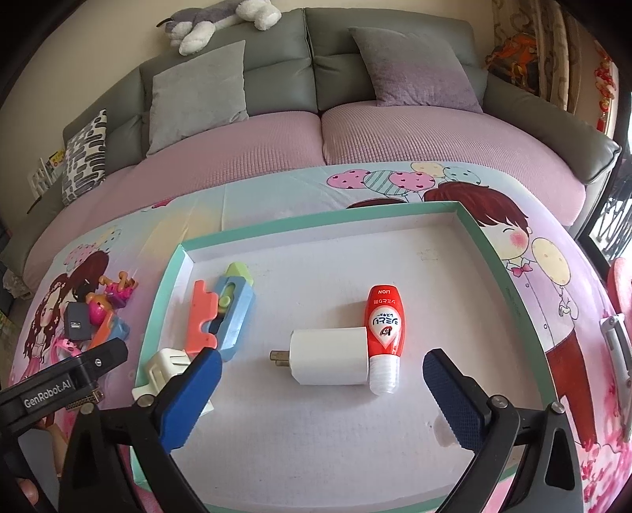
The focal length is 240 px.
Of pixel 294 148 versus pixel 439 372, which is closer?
pixel 439 372

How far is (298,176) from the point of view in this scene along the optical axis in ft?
1.088

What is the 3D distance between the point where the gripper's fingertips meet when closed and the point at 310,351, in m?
0.007

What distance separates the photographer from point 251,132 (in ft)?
1.779

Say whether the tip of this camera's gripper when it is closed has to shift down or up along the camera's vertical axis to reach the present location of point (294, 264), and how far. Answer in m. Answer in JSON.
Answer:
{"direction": "up", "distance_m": 0.050}

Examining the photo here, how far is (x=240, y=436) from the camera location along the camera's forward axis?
0.134m

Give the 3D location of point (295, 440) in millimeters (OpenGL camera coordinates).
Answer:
(-16, -104, -131)

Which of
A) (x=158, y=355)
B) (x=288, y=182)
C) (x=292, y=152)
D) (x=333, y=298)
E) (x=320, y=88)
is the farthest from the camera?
(x=320, y=88)

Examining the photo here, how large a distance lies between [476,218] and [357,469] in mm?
266

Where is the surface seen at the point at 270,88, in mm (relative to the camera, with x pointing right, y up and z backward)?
(-178, 683, -666)

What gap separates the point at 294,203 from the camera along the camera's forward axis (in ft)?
0.928

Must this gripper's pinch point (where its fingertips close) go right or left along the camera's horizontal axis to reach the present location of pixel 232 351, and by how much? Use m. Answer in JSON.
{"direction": "left", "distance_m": 0.066}

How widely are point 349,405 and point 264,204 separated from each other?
0.247 meters

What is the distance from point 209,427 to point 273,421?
0.050 m

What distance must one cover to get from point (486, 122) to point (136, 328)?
93.9 cm

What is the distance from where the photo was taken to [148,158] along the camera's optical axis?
61.7cm

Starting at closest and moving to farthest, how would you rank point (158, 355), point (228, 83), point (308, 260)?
point (158, 355) < point (308, 260) < point (228, 83)

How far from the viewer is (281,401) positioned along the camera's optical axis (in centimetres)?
14.8

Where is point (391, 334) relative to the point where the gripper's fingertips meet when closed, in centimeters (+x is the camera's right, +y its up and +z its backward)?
(4.4, 0.1, -1.8)

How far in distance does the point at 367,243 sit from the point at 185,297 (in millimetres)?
185

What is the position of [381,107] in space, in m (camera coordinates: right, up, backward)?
(0.183, 0.512, -0.577)

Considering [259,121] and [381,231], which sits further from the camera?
[259,121]

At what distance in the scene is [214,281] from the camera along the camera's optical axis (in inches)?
8.68

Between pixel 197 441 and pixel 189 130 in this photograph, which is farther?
pixel 189 130

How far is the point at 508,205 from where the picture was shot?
0.236m

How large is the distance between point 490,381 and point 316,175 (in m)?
0.322

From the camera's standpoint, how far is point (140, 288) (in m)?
0.235
